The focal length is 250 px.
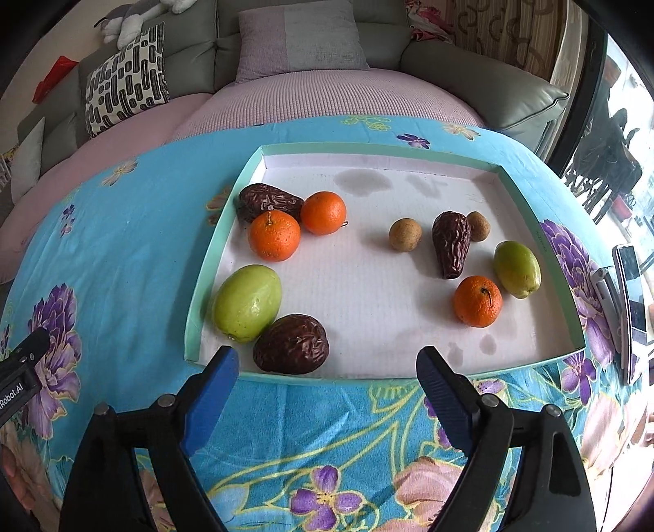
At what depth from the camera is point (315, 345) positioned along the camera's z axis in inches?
5.09

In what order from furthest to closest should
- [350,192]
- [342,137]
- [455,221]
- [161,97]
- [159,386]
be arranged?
[161,97]
[342,137]
[350,192]
[455,221]
[159,386]

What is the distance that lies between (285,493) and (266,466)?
0.021 metres

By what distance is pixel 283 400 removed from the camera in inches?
5.47

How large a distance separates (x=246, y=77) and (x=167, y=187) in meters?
0.556

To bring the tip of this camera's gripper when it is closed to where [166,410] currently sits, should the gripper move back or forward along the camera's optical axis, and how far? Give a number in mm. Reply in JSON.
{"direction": "back", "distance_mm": 68}

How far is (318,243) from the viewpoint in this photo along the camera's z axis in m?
0.198

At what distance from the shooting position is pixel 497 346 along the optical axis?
0.149 meters

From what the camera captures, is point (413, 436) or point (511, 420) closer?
point (511, 420)

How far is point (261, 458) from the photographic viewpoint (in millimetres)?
117

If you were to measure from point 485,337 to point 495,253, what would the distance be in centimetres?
7.4

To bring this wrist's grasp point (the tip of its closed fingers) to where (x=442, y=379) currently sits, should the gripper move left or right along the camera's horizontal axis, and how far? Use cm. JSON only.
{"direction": "right", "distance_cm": 4.2}

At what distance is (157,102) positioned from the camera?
1.766ft

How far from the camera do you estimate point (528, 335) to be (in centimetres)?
15.0

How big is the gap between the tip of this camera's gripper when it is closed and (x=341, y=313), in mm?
41

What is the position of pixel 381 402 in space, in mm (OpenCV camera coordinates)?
(34, 73, 137)

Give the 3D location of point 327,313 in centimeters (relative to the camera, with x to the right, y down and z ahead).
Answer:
(0.1, 2.1, 16.7)

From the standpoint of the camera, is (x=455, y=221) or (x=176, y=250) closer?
(x=455, y=221)

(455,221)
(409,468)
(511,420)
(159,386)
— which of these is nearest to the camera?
(511,420)

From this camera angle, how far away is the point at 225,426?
127mm

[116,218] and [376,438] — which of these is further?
[116,218]

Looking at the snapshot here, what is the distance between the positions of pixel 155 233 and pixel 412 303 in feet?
0.842

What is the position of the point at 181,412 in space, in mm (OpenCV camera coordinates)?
(-46, 42, 63)

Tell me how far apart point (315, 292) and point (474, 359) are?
0.405 feet

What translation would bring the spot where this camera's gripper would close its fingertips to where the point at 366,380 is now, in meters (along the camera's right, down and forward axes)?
(0.023, 0.021, 0.007)

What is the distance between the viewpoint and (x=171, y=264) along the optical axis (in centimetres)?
19.5

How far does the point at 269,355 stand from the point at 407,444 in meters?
0.098
